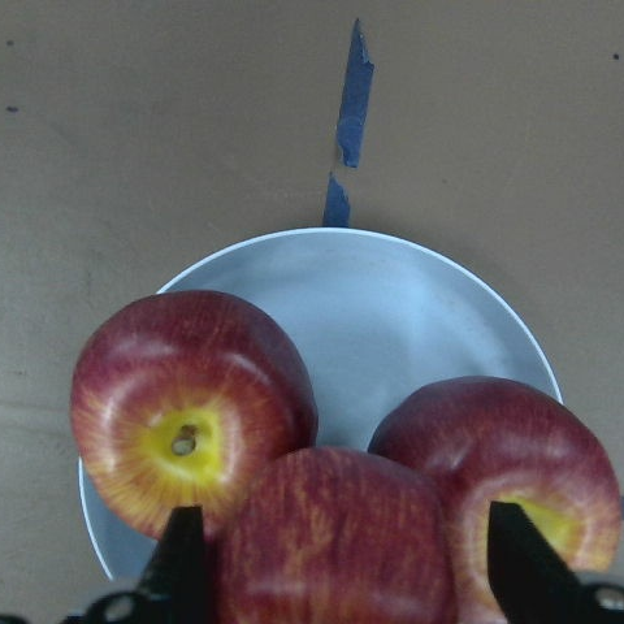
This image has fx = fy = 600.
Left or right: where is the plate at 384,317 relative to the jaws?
right
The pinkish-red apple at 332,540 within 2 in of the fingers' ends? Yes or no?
yes
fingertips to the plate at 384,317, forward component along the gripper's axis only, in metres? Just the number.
0.08
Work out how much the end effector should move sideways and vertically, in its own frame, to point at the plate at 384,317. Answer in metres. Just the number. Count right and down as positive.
0.02, -0.05
